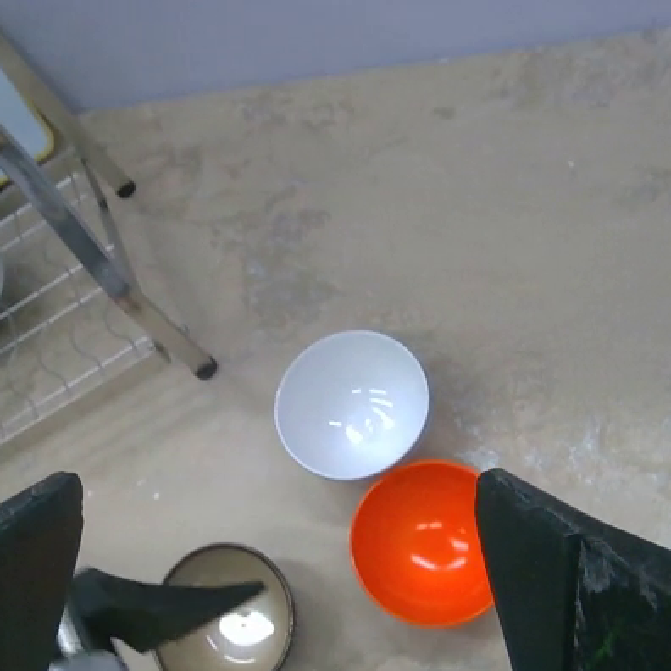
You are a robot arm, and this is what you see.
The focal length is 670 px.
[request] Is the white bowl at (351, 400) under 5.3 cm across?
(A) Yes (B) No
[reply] (B)
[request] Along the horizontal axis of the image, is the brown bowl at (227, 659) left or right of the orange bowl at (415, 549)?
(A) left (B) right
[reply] (A)
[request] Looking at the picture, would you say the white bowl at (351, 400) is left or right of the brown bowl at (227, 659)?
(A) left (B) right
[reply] (B)
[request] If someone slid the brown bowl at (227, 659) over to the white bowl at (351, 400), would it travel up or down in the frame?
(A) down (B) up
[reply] (B)
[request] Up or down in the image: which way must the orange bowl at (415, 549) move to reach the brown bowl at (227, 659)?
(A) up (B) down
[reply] (B)
